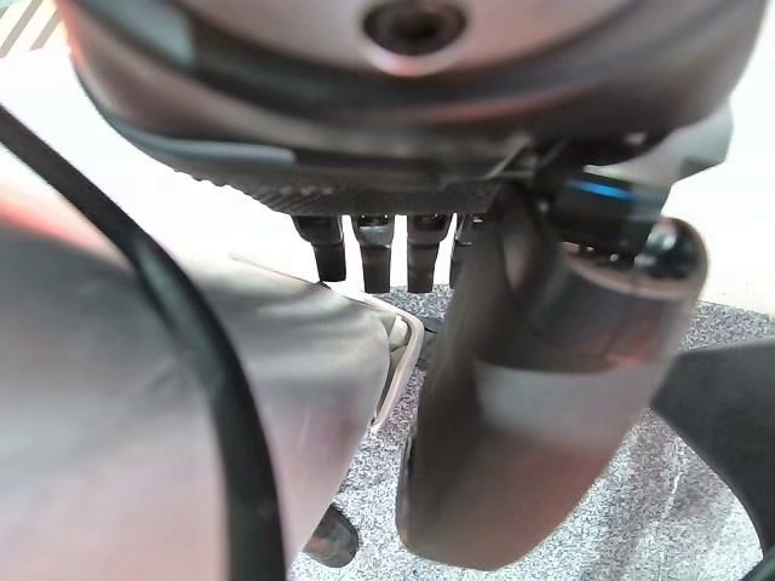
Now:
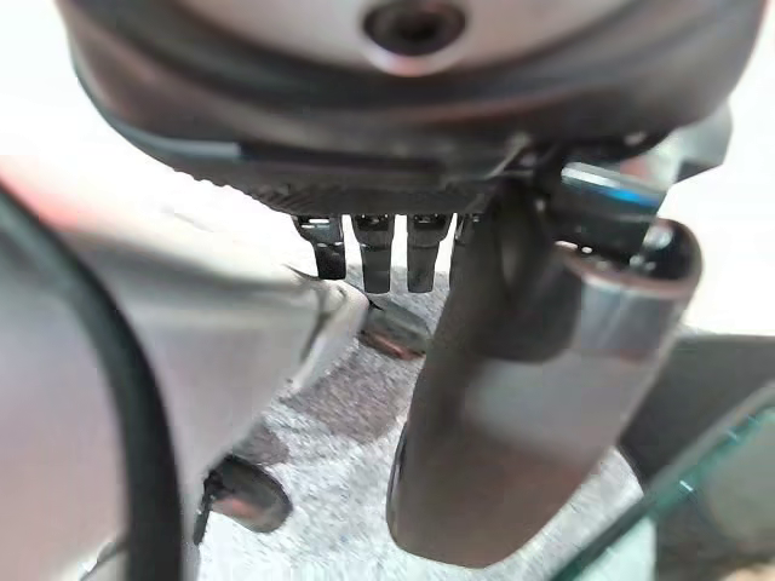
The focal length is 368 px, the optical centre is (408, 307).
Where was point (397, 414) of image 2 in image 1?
hidden
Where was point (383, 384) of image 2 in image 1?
hidden
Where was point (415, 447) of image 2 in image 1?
on the gripper
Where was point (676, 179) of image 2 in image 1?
on the gripper
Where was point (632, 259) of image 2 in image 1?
on the gripper
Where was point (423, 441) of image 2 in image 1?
on the gripper
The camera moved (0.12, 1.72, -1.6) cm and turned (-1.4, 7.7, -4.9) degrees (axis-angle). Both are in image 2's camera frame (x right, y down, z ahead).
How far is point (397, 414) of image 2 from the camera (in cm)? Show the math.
Same point in image 1: hidden, so can't triangulate
Depth by eye ≈ 53.9 cm
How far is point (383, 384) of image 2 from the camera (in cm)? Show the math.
Same point in image 1: hidden, so can't triangulate
Depth by eye ≈ 53.4 cm
